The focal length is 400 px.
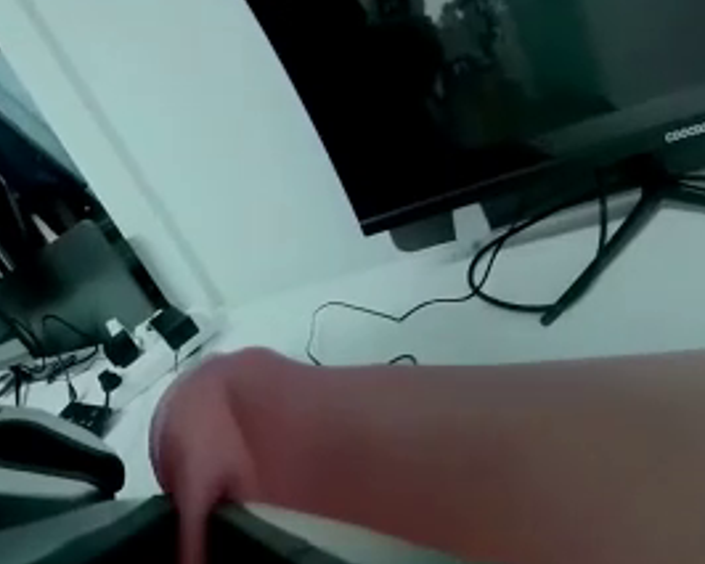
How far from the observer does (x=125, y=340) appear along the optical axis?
21.78 inches

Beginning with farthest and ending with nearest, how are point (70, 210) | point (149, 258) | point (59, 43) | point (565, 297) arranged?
point (70, 210)
point (149, 258)
point (59, 43)
point (565, 297)

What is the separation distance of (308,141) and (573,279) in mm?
372

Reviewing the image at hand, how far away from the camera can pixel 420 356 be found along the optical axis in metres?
0.40

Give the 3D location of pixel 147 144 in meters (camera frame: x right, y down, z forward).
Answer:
(-0.324, -0.238, 0.587)

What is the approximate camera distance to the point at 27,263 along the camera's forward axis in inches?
24.86

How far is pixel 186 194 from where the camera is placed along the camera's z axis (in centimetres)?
62.9

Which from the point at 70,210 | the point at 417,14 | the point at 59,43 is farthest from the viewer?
the point at 70,210

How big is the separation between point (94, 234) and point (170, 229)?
14.0 cm

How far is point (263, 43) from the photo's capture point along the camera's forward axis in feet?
1.65

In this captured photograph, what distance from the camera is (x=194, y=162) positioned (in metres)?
0.60

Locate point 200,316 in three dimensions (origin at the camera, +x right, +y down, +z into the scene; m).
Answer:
(-0.232, 0.053, 0.588)

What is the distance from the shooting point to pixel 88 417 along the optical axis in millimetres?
475

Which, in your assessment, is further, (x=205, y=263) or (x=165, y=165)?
(x=205, y=263)

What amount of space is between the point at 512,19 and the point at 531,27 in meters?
0.02

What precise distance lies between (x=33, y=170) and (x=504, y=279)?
1.28 m

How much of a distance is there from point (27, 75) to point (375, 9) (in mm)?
623

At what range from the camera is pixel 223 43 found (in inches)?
19.83

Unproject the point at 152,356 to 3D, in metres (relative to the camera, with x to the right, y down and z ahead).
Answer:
(-0.303, 0.116, 0.558)

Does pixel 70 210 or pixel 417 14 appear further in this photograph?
pixel 70 210

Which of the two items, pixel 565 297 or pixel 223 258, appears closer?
pixel 565 297

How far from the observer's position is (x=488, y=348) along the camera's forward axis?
381 mm

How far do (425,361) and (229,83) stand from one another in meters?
0.45
